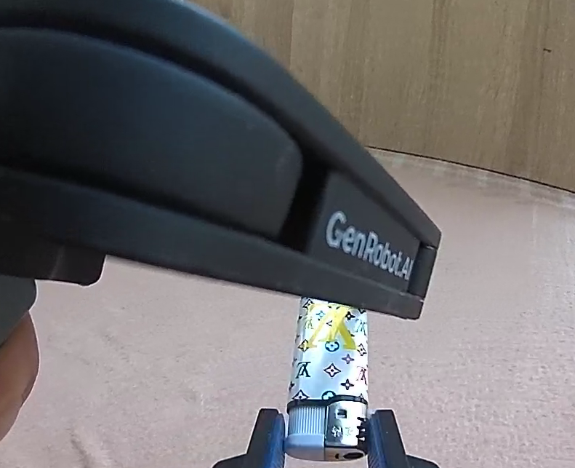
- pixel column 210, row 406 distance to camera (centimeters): 23.5
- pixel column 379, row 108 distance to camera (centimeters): 50.8
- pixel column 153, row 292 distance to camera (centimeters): 32.5
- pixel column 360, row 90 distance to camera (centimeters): 51.0
